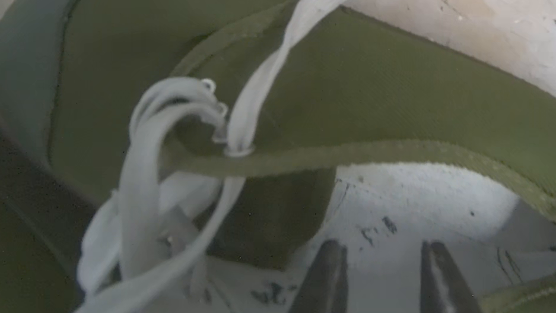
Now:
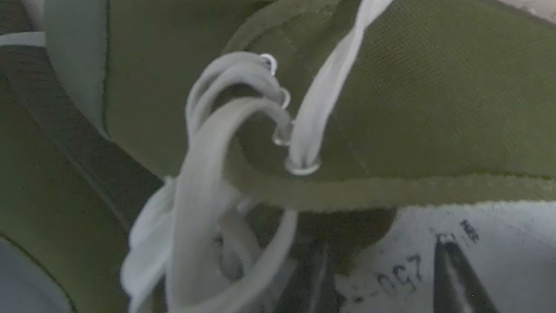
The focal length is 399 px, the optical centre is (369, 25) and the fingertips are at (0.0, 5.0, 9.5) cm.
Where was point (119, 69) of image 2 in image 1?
[67, 101]
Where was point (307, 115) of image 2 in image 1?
[241, 110]
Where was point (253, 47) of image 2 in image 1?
[195, 72]
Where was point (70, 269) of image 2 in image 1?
out of view
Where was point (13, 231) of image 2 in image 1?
out of view
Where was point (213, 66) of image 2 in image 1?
[154, 88]
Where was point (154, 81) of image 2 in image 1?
[106, 107]
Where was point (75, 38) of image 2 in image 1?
[23, 74]
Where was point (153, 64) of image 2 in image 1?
[106, 91]
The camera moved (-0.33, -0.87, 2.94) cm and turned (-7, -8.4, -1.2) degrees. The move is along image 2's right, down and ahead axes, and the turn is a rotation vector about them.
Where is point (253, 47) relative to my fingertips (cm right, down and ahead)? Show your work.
In image 1: (195, 72)
Lens distortion: small, but non-square pixels can throw off triangulation
Estimated depth ≈ 11.4 cm
Right of the camera = (x − centre x) × depth ÷ focal length = (253 − 369) × 11.4 ÷ 399 = -3.3 cm
Down from the camera = (y − centre y) × depth ÷ focal length = (47 − 25) × 11.4 ÷ 399 = 0.6 cm
Offset = (right, down, depth) − fingertips = (-3.3, 0.6, 11.4) − (0.0, 5.0, 9.5) = (-3.3, -4.4, 1.9) cm
Is that point where the fingertips would close? no
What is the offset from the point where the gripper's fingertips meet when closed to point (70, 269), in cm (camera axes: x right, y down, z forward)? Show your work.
In image 1: out of view, so can't triangulate
Estimated depth ≈ 15.2 cm
Right of the camera ≈ -11.5 cm
Down from the camera ≈ 8.7 cm
Offset = (right, down, depth) − fingertips = (-11.5, 8.7, 15.2) − (0.0, 5.0, 9.5) = (-11.5, 3.7, 5.7) cm
Is that point where the fingertips would close? no
